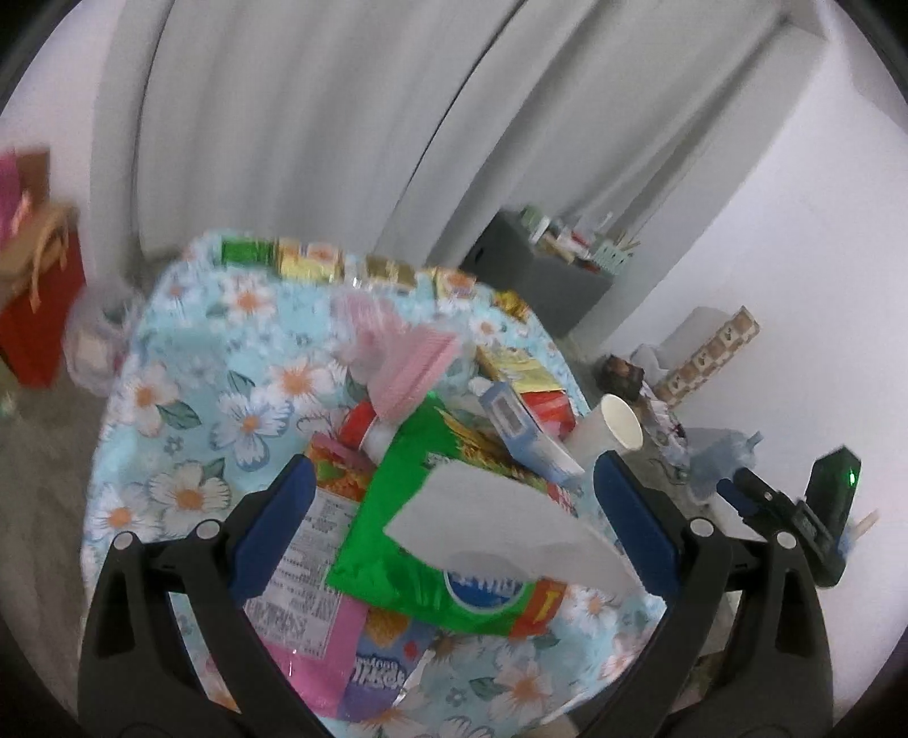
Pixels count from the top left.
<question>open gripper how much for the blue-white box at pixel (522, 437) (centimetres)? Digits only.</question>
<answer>3.2</answer>
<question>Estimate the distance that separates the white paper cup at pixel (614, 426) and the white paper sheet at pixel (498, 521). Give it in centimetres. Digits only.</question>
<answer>24.4</answer>
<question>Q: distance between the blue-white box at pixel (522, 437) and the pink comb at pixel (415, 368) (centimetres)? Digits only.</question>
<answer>9.8</answer>
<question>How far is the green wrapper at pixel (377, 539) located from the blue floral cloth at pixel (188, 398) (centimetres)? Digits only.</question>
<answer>19.1</answer>
